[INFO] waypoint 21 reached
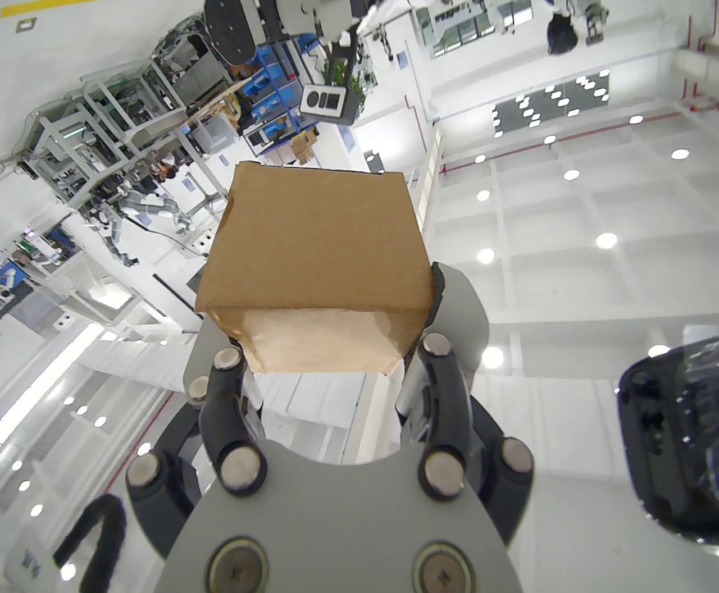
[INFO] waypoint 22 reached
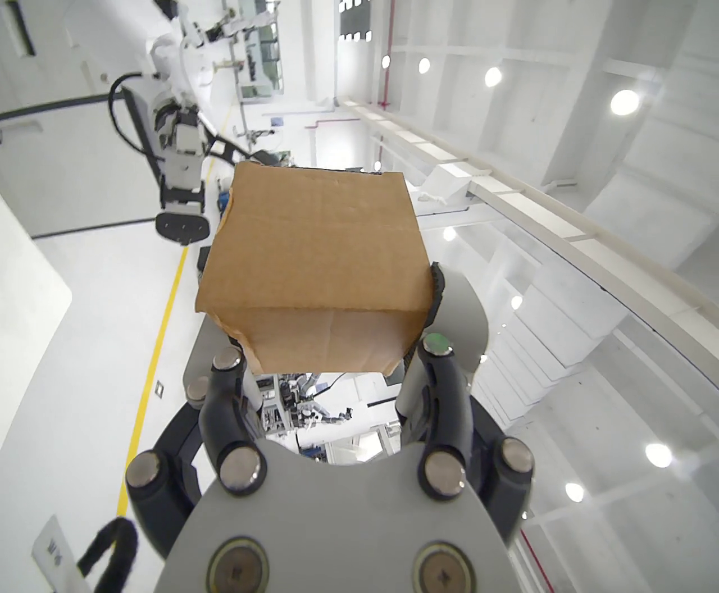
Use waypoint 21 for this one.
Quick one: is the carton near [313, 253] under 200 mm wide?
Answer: yep
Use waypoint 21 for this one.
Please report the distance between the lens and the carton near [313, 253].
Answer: 99 mm
